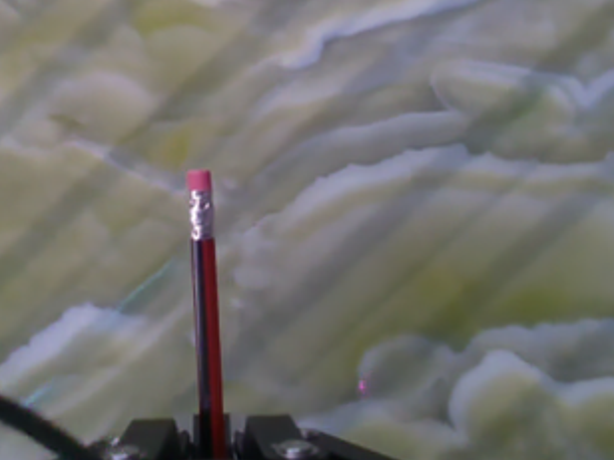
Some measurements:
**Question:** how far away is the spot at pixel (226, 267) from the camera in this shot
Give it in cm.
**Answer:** 31.7

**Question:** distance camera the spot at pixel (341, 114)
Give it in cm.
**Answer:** 31.6

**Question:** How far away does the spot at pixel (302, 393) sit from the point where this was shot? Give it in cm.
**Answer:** 32.0

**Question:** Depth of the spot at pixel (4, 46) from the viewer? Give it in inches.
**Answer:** 12.3

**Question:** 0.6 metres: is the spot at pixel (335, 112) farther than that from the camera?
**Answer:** No

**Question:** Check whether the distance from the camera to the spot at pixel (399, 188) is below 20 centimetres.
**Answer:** No

